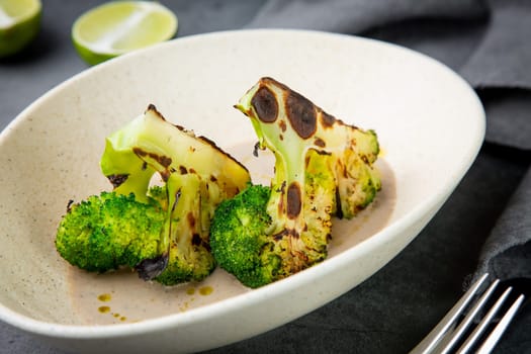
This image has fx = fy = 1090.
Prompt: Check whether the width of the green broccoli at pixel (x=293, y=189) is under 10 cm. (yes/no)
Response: yes

